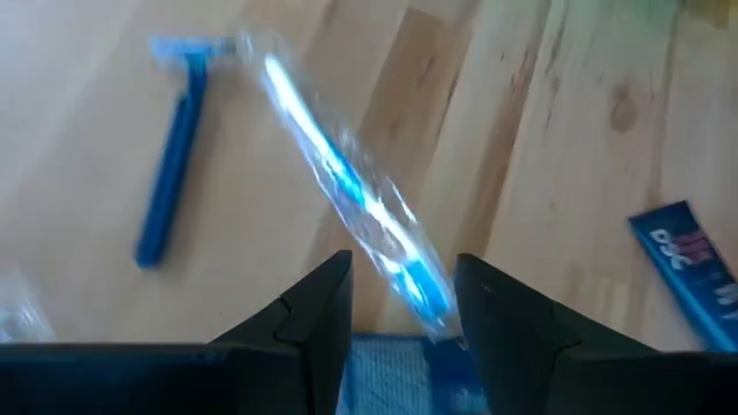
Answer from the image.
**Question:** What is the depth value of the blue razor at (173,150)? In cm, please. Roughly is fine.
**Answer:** 18

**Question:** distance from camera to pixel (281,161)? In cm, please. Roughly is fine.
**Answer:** 19

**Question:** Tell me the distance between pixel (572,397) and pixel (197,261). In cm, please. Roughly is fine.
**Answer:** 16

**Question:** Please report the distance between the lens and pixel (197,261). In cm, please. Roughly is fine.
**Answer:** 18

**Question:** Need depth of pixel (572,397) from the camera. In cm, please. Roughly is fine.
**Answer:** 6

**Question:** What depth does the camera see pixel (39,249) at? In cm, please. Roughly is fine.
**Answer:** 17

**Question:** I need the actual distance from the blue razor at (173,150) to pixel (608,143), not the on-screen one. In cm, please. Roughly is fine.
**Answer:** 25

